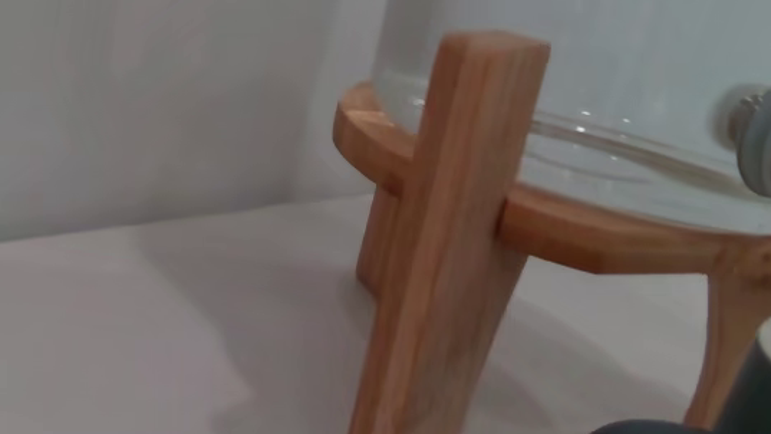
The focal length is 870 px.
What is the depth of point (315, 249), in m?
0.428
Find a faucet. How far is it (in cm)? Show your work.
Position in the image: (758, 134)
Endpoints: (753, 94), (753, 191)
Span in pixels = 191 − 94 = 97 px
Actual span ≈ 2.6 cm
Distance = focal length × actual span / span in pixels = 870 × 2.6 / 97 = 23.3 cm
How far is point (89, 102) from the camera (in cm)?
38.5
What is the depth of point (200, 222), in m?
0.430
